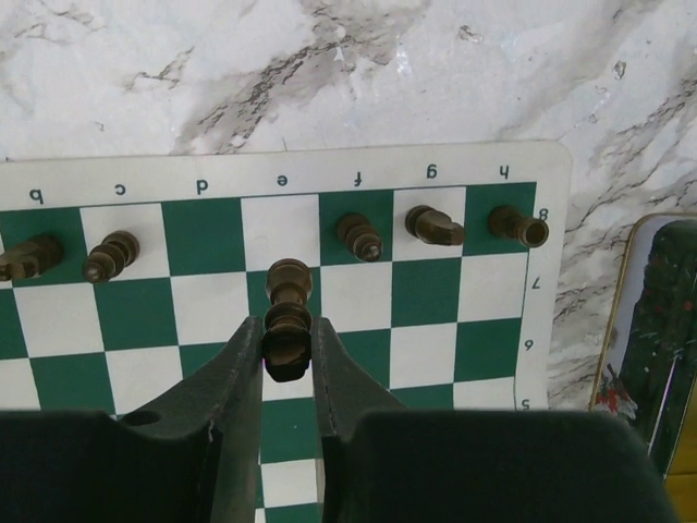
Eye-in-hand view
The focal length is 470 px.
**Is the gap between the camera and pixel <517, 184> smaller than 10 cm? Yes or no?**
no

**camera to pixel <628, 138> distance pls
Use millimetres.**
roughly 251 mm

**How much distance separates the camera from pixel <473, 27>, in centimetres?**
roughly 22.1 cm

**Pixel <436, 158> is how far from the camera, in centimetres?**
roughly 23.4 cm

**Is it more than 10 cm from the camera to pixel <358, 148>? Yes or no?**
yes

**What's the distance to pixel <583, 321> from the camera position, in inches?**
roughly 10.9 in

